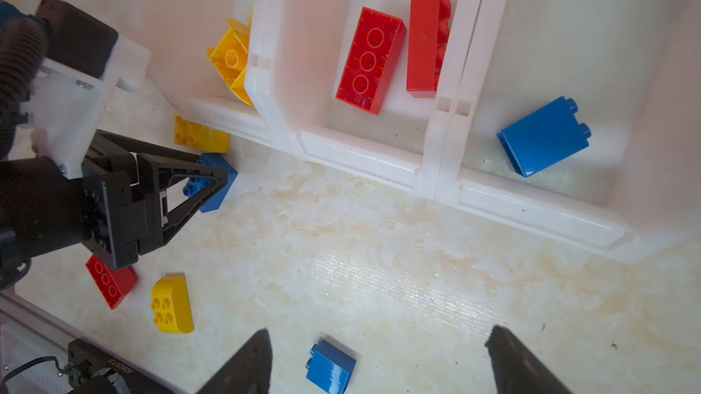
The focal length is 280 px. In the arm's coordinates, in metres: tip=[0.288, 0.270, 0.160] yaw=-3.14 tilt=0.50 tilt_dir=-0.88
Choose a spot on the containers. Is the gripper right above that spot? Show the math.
Containers: at (357, 157)
Going straight down, the gripper lands at: (435, 234)
Gap right in the image ~ -0.050 m
Gap up in the image ~ 0.060 m
Image right, in the arm's axes = (cos(yaw), sin(yaw)) = (cos(-3.14), sin(-3.14)) = (-1.000, -0.002)
Image up, in the arm's axes = (-sin(yaw), cos(yaw)) = (0.002, -1.000)
Move = gap right * image right + gap up * image up = -0.050 * (-1.000, -0.002) + 0.060 * (0.002, -1.000) = (0.050, -0.060) m
Goal = tip + move = (0.288, 0.270) + (0.050, -0.060) = (0.338, 0.210) m
Distance to move = sqrt(0.050**2 + (-0.060)**2) = 0.078 m
Lined up (within 0.02 m)? 0.078 >= 0.02, so no
